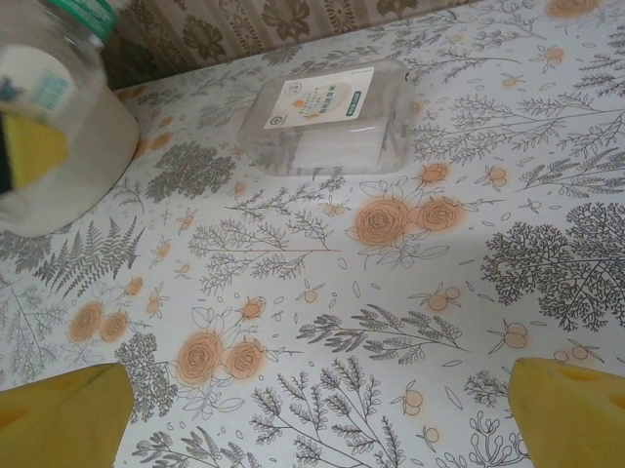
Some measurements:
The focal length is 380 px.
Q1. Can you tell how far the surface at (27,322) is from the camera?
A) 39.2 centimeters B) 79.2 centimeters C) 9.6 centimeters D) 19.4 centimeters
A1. A

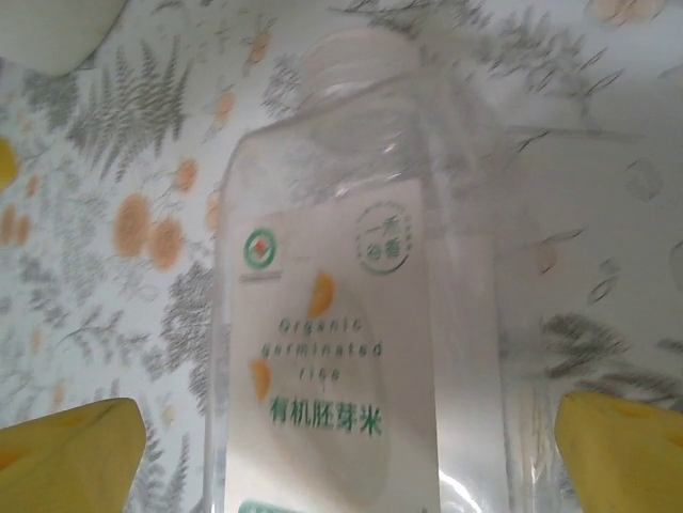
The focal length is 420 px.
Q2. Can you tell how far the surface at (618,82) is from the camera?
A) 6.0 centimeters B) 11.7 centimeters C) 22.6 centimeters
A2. B

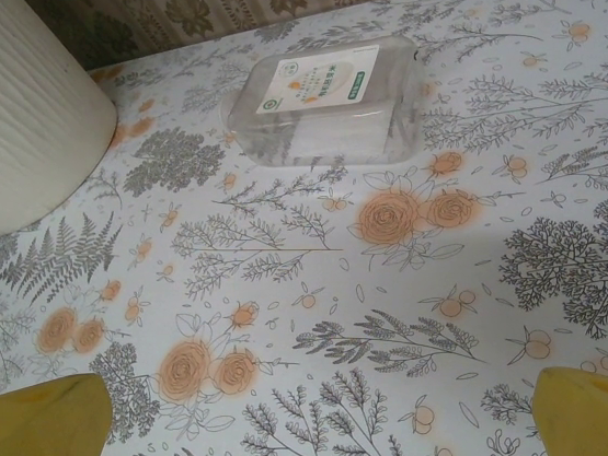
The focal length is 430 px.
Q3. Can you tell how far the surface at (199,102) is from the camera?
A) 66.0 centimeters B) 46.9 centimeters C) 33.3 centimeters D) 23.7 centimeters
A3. B

